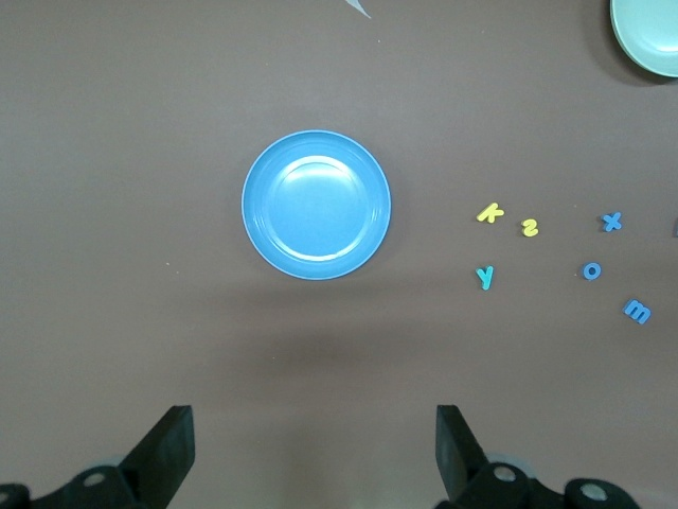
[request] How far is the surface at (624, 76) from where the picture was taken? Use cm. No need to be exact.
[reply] about 55 cm
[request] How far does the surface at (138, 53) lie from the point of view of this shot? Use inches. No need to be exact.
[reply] about 21 in
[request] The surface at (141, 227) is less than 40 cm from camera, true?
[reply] no
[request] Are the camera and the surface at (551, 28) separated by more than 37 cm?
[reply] yes
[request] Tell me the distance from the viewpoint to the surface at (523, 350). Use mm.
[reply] about 611 mm
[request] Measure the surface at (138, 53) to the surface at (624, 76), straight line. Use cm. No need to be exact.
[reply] about 65 cm
